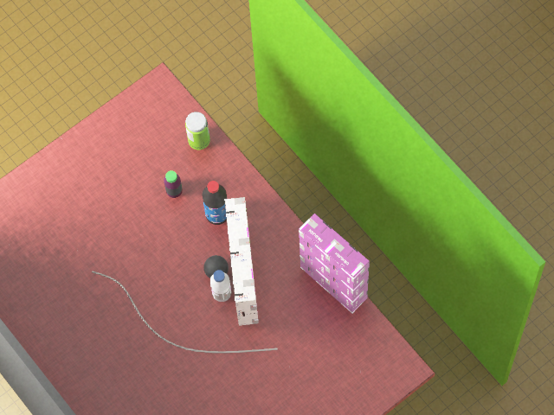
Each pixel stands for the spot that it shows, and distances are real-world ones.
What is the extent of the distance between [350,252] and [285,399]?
0.456 m

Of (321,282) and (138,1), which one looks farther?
(138,1)

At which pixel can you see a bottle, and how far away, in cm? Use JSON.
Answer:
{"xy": [172, 184], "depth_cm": 489.4}

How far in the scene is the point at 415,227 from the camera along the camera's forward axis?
5.256 metres

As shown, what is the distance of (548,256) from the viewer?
18.735 ft

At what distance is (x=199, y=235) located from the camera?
4.926 metres

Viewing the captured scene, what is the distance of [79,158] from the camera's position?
5021 mm

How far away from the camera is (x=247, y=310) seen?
4719 millimetres

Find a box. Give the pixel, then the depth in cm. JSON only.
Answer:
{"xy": [241, 261], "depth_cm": 468.6}

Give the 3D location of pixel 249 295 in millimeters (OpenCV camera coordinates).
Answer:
(-70, 226, 4651)

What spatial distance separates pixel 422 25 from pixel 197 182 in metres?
1.371

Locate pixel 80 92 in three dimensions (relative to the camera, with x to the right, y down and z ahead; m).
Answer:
(-0.649, -0.382, 5.970)

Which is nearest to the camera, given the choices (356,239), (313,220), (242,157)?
(313,220)

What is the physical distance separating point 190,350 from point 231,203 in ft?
1.345

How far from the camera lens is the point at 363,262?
4.573m

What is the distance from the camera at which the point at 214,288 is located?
4.765 metres

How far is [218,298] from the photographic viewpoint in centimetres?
483.2

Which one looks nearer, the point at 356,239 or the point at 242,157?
the point at 242,157

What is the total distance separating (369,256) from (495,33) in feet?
2.955
